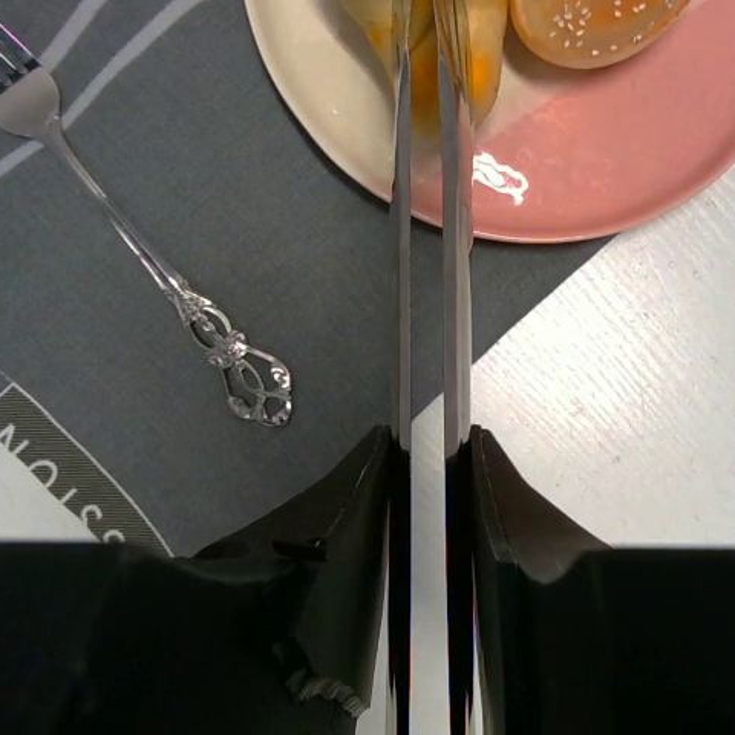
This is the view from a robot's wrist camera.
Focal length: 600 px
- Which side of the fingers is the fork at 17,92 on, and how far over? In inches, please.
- Left by 6.0 inches.
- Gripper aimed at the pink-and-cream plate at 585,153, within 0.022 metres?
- No.
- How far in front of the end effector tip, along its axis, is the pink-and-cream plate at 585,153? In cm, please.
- 12.4 centimetres.
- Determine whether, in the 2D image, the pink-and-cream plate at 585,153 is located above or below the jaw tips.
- Above.
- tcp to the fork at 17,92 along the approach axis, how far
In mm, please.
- 132 millimetres.
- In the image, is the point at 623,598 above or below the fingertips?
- Below.
